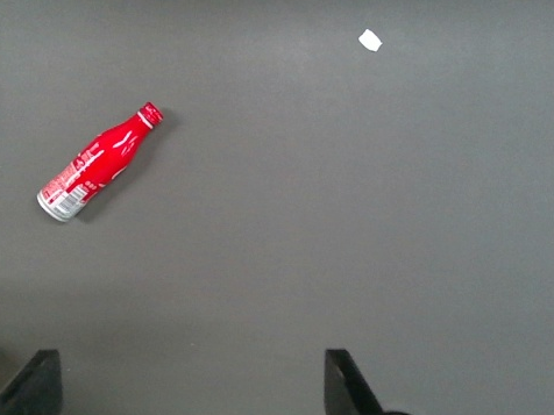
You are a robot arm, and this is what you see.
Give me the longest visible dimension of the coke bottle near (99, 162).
18.5 cm.
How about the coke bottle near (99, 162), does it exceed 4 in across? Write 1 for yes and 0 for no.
0
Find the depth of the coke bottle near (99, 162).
54.4 cm.
